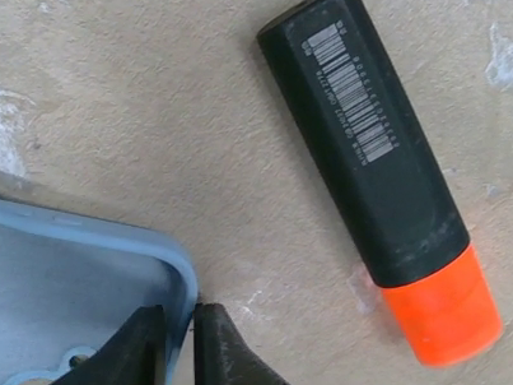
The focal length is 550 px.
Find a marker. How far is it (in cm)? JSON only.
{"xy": [320, 42], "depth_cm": 11.7}
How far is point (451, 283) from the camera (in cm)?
14.1
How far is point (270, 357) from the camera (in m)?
0.16
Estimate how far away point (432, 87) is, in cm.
13.7
